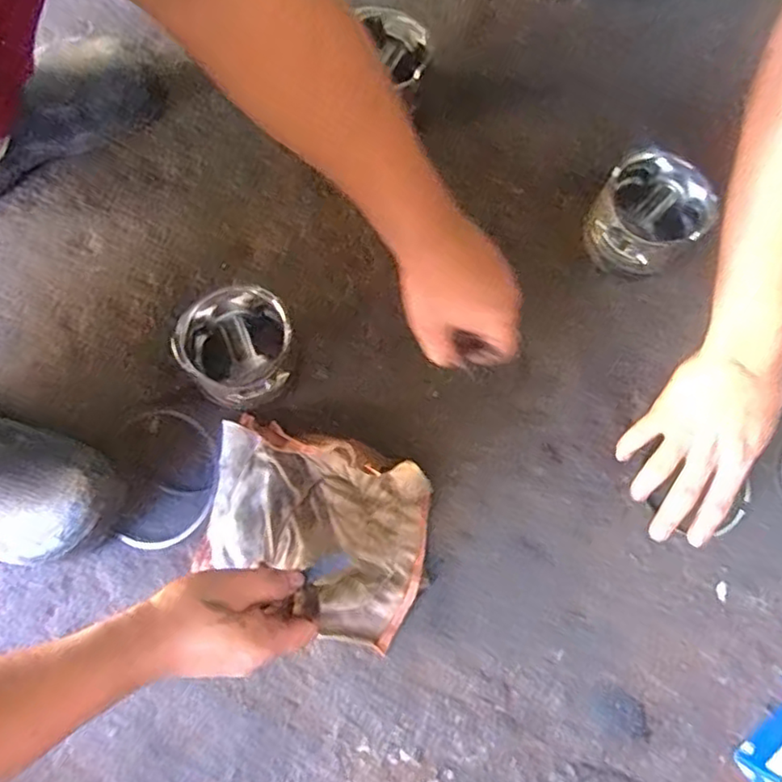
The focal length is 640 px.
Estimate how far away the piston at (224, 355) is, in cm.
56.3
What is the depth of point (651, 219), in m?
0.56
